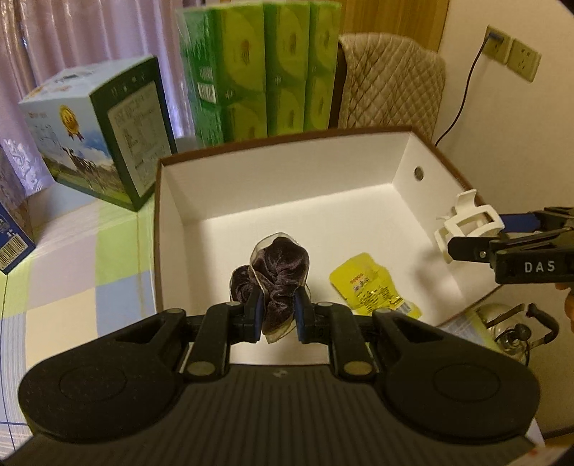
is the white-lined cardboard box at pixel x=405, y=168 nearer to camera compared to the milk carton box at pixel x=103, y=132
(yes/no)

No

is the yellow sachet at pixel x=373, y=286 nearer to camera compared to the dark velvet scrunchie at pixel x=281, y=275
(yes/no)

No

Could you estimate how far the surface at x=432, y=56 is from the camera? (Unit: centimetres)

Approx. 52.5 centimetres

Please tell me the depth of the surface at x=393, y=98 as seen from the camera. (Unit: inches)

Approx. 22.2 inches

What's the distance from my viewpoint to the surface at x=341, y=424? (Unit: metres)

Approx. 0.042 metres

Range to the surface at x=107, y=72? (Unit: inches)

Approx. 9.8 inches

